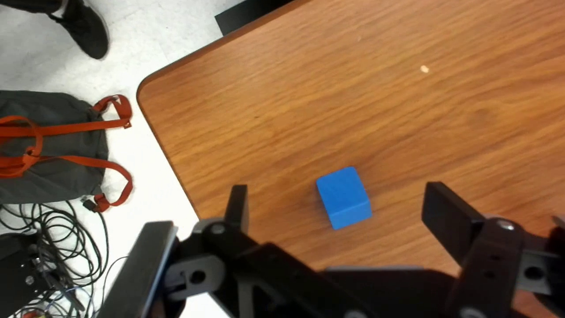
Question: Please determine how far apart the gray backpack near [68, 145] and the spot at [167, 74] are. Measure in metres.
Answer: roughly 0.859 meters

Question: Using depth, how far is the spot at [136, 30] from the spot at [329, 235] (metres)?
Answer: roughly 0.946 meters

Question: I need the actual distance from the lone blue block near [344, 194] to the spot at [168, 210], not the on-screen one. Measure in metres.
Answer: roughly 0.921 meters

